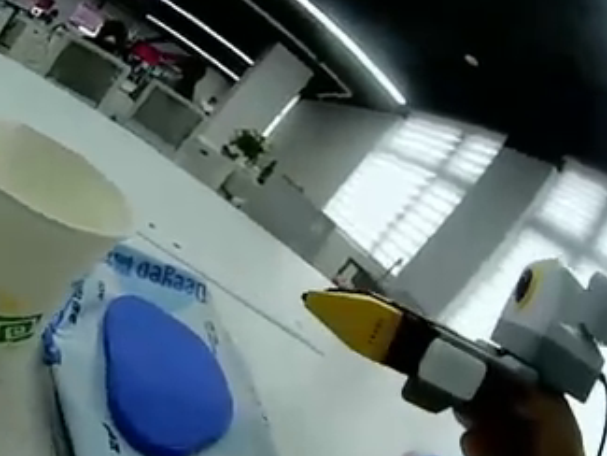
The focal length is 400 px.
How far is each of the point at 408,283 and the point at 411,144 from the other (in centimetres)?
198.6

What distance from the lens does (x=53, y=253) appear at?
88mm

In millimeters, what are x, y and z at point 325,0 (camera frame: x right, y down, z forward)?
(383, -2471, 3820)

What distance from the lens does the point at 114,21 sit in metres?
2.156

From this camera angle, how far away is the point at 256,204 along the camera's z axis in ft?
7.384

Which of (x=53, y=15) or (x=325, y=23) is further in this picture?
(x=325, y=23)

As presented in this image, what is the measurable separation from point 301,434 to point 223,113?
6.006 meters

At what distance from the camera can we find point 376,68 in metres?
4.349

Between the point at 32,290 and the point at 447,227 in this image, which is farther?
the point at 447,227

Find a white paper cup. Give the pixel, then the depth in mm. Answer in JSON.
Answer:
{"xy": [4, 260], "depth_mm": 81}

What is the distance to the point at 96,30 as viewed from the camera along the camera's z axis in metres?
2.332

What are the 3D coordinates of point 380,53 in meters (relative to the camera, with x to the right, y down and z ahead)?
(0.973, -2.027, 4.250)

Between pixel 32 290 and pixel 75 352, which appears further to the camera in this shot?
pixel 75 352

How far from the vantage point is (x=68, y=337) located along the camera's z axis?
0.158 m

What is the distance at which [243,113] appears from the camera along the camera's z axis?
19.590 feet

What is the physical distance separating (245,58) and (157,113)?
13.275 ft

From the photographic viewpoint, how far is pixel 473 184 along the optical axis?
3.463m

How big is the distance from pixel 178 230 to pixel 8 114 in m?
0.262
